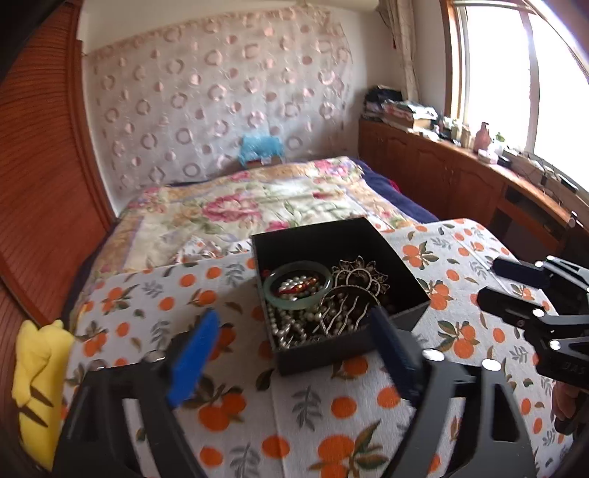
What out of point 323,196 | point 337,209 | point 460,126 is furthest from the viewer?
point 460,126

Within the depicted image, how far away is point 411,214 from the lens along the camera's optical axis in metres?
0.888

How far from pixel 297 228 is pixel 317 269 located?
4.9 cm

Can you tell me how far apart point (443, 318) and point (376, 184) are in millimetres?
1081

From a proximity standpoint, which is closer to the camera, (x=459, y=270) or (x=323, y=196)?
(x=459, y=270)

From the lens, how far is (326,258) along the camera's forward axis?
25.2 cm

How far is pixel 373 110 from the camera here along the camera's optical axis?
1.712 m

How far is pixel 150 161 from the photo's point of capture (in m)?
1.574

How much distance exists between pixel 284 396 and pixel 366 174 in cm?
129.0

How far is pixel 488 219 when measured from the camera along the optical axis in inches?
36.74

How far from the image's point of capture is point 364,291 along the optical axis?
7.94 inches

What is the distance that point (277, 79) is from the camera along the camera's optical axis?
149.9 cm

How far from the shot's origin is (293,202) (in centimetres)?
99.4

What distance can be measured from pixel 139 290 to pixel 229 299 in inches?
5.17

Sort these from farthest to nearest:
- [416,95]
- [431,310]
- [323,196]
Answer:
[416,95]
[323,196]
[431,310]

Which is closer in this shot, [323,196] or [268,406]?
[268,406]

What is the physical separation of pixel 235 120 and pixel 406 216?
156.4cm

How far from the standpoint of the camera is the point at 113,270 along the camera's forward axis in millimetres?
590

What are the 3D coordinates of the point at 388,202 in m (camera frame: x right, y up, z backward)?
(0.445, 0.227, -0.984)

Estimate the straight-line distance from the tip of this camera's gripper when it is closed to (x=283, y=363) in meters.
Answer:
0.049

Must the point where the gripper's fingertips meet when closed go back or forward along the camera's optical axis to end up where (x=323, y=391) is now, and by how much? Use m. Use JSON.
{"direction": "forward", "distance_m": 0.027}

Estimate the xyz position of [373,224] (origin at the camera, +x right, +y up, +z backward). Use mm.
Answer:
(250, 81, -680)

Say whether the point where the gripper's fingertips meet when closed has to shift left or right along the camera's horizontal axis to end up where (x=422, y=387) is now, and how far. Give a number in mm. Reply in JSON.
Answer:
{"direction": "right", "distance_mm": 41}

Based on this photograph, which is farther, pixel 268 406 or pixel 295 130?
pixel 295 130

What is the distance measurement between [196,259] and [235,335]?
44.8cm

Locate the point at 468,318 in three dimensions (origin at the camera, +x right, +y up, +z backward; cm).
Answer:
(19.6, -7.7, -19.2)

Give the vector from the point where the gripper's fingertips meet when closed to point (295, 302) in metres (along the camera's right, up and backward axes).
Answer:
(0.001, -0.013, -0.074)
